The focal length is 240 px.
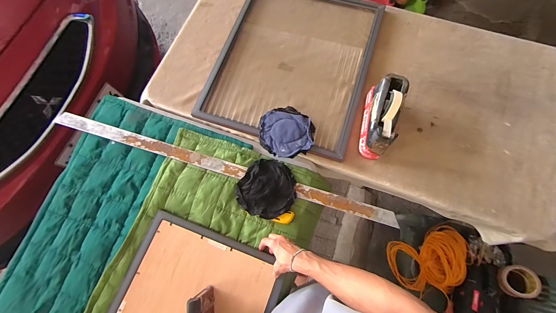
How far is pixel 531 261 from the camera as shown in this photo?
43.75 inches

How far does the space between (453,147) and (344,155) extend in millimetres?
308

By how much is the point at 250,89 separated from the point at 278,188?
1.136ft

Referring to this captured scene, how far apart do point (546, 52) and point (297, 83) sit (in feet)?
2.61

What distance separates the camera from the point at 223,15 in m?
0.87

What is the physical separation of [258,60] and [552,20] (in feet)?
6.92

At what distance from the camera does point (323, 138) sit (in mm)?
775

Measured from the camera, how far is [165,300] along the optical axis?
59.4cm

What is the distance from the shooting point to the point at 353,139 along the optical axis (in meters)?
0.69

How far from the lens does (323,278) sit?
47.3 centimetres

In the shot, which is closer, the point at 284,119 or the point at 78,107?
the point at 284,119

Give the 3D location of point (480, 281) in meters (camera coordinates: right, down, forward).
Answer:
(0.711, 0.440, 0.856)

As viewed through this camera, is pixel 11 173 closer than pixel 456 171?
No

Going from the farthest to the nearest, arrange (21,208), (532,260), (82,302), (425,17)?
(532,260)
(21,208)
(425,17)
(82,302)

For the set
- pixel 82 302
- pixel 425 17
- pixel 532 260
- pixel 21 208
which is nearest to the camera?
pixel 82 302

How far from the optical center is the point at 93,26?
1029 millimetres

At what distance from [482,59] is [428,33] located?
0.592 ft

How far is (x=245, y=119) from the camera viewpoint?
0.78 meters

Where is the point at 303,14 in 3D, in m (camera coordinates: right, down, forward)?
(0.087, -0.487, 0.833)

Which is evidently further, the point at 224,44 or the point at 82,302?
the point at 224,44

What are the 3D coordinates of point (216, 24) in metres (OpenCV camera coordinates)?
(-0.215, -0.464, 0.853)

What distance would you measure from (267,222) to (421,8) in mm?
1905

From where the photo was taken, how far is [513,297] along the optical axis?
84.9 centimetres
